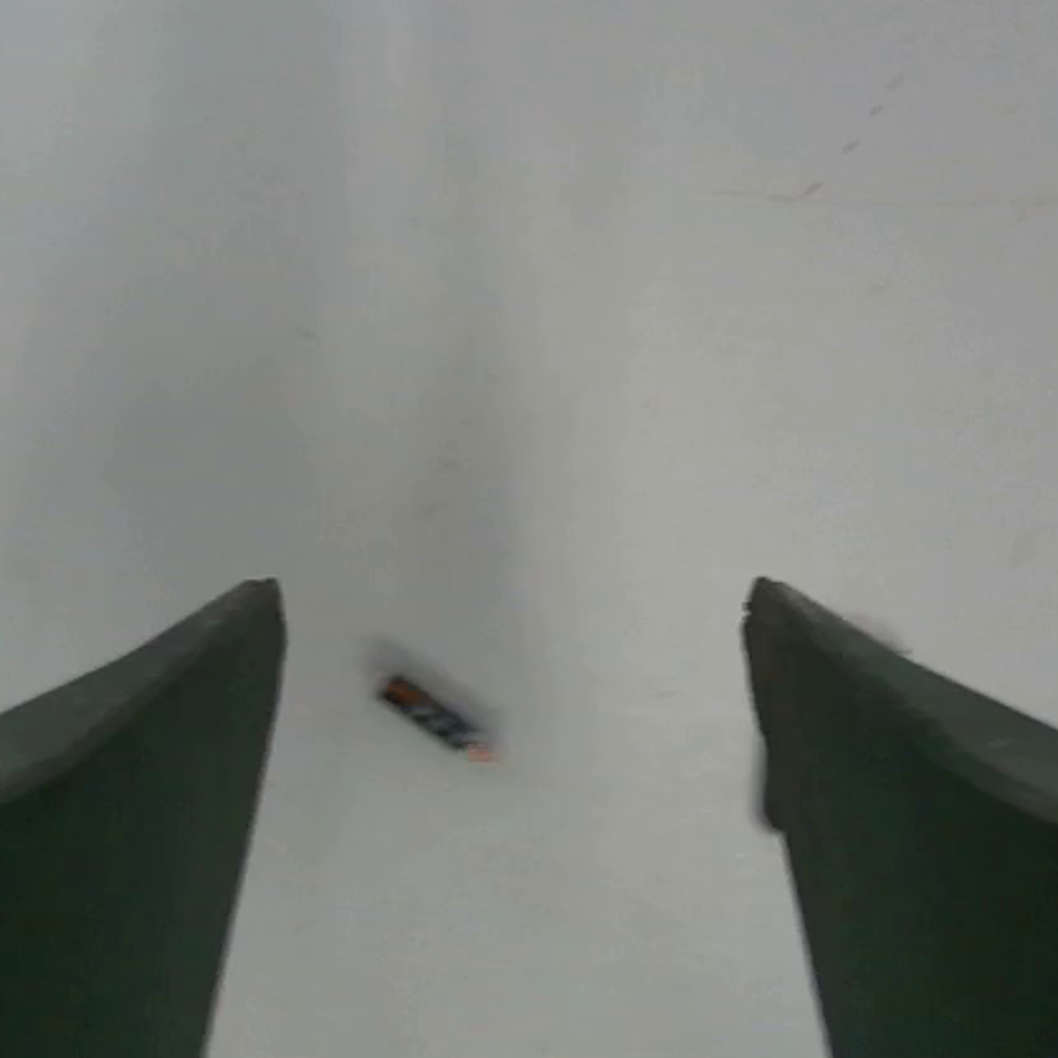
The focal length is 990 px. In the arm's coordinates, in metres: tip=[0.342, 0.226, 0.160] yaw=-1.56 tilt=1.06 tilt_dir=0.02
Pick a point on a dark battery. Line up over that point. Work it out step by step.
Dark battery: pixel (439, 717)
Where the gripper would land: (522, 639)
Gap right in the picture ~ -0.023 m
Gap up in the picture ~ -0.022 m
Picture right, in the arm's axes = (cos(yaw), sin(yaw)) = (cos(-1.56), sin(-1.56)) = (0.011, -1.000)
Picture up, in the arm's axes = (-sin(yaw), cos(yaw)) = (1.000, 0.011)
Move = gap right * picture right + gap up * picture up = -0.023 * (0.011, -1.000) + (-0.022) * (1.000, 0.011) = (-0.022, 0.023) m
Goal = tip + move = (0.342, 0.226) + (-0.022, 0.023) = (0.320, 0.249) m
Length of the move = sqrt((-0.022)**2 + 0.023**2) = 0.032 m
Lined up before the move (within 0.02 m)? 0.032 >= 0.02, so no
